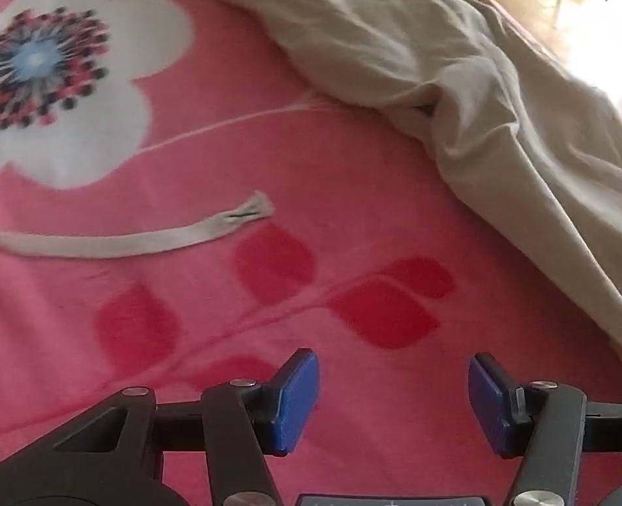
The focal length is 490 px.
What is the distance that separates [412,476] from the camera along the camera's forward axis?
0.768ft

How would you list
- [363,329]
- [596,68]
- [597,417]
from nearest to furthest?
[597,417] < [363,329] < [596,68]

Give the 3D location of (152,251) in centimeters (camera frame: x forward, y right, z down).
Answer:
(26.8, -9.0, -0.1)

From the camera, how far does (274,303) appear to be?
0.878ft

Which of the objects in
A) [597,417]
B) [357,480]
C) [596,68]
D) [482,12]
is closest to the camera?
[597,417]

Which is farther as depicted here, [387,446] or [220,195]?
[220,195]

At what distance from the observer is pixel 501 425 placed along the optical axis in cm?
9.4

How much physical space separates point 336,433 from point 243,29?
30.4cm

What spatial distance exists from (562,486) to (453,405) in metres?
0.207

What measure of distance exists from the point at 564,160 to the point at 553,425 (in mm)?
318

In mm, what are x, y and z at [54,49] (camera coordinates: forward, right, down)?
(323, -207, -154)

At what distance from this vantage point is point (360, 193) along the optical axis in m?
0.312

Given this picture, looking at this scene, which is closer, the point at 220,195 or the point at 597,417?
the point at 597,417

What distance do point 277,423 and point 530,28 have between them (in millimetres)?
1663

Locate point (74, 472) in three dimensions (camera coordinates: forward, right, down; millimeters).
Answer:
(67, -40, 35)

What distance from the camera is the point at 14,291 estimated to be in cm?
23.9

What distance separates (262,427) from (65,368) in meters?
0.177

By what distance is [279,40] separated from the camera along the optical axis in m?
0.328

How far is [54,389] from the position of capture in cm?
22.1

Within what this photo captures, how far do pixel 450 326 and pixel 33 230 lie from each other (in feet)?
0.838

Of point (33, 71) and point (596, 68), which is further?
point (596, 68)

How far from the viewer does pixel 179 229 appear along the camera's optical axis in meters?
0.279

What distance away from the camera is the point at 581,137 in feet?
1.174
